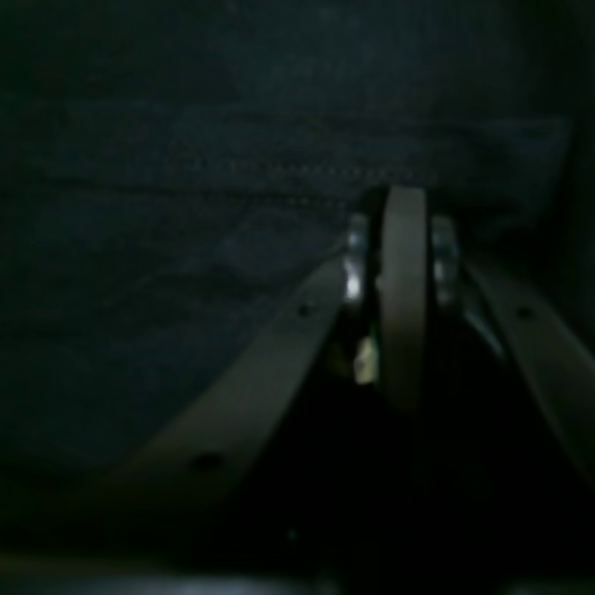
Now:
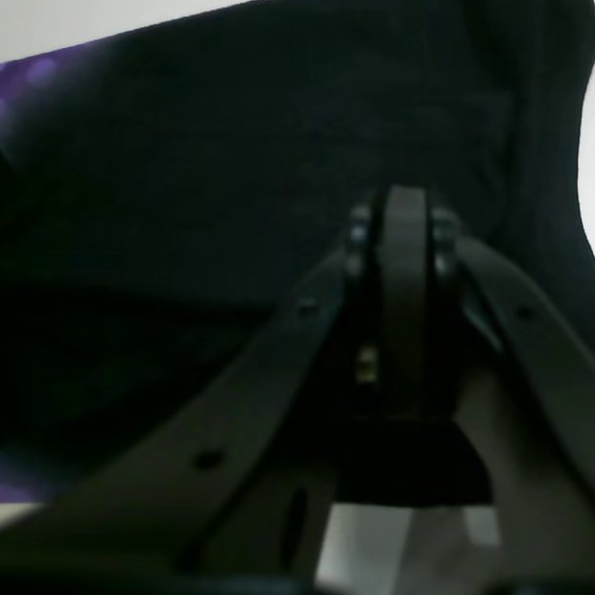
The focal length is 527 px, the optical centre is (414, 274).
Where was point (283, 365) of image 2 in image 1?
on the gripper
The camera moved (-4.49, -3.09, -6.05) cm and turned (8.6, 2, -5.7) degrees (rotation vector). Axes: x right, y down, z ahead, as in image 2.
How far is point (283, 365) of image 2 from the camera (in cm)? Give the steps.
Match in image 1: it moves with the camera, so can't triangulate
Estimated depth ≈ 7.4 cm
